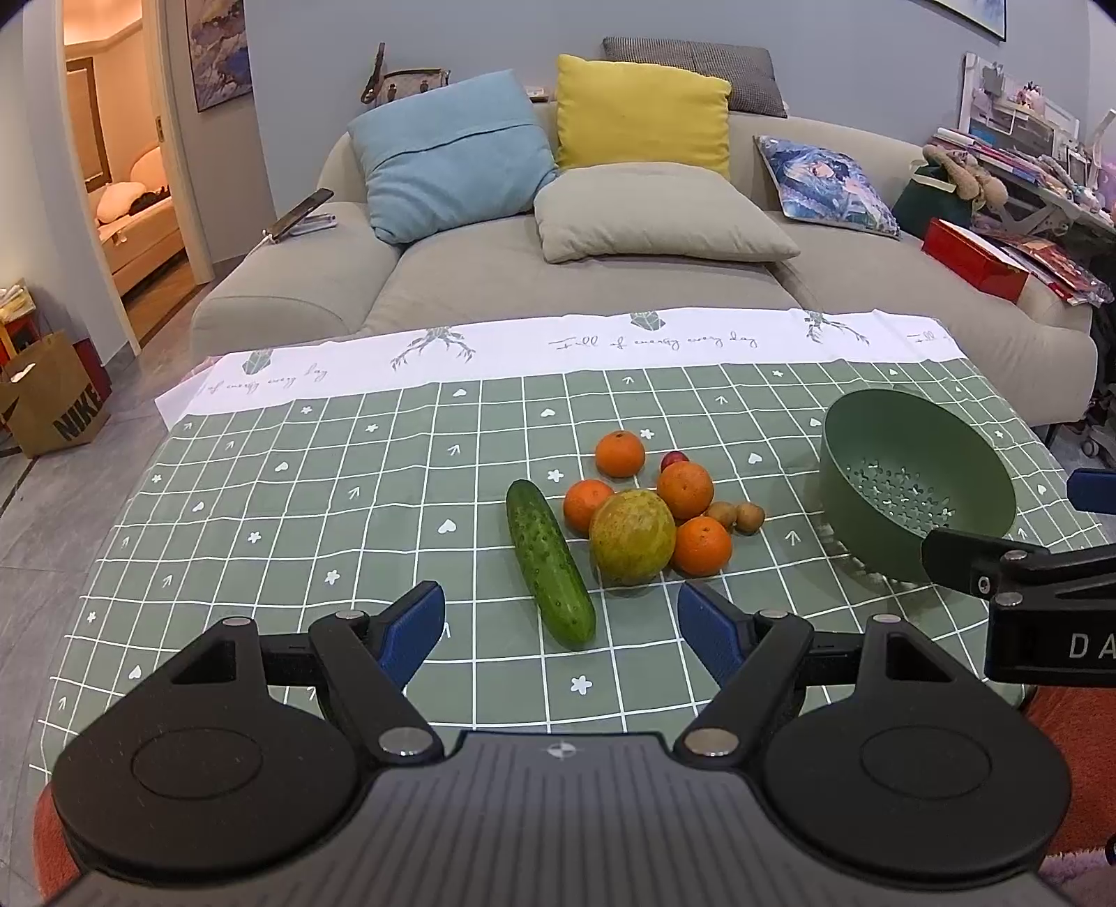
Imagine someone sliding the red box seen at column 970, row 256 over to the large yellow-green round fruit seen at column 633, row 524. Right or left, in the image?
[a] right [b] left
b
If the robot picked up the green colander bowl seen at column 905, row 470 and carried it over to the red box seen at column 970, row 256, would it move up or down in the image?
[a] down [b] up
b
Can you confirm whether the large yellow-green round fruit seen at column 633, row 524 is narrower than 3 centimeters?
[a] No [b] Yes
a
